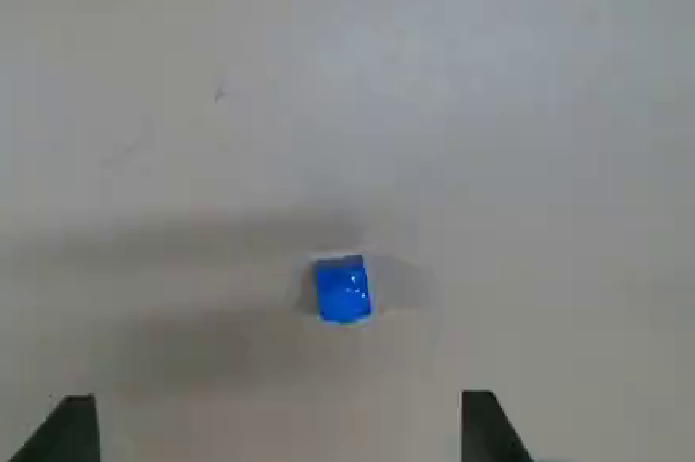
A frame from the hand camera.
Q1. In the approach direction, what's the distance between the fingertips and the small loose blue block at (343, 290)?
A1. It's 198 mm.

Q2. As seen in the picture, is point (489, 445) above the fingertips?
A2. No.

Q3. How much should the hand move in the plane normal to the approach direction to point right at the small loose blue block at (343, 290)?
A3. Move 22 mm right and 32 mm down.

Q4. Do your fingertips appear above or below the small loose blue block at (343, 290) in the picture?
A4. The fingertips appear below the small loose blue block at (343, 290) in the picture.

